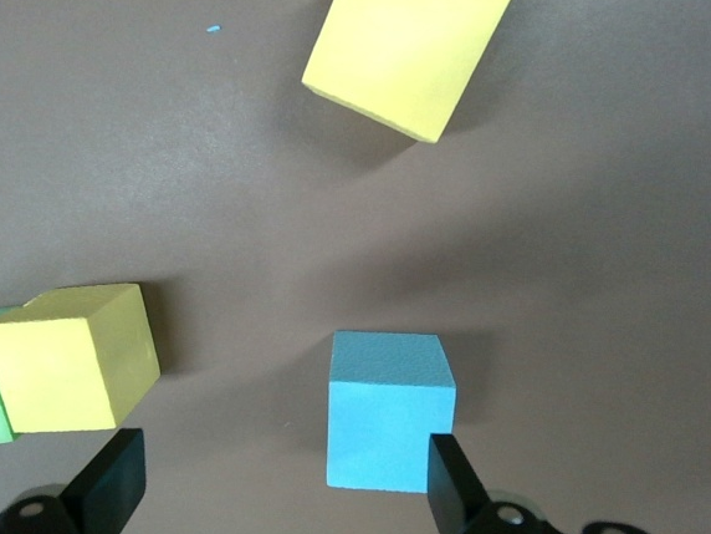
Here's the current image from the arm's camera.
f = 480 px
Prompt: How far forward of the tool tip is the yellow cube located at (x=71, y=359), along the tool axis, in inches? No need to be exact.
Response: 3 in

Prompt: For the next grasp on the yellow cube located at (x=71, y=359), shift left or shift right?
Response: left

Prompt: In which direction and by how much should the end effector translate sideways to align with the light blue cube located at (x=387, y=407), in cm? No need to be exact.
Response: 4 cm to the right

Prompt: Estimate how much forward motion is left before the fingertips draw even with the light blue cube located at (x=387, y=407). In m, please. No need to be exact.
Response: 0.07 m

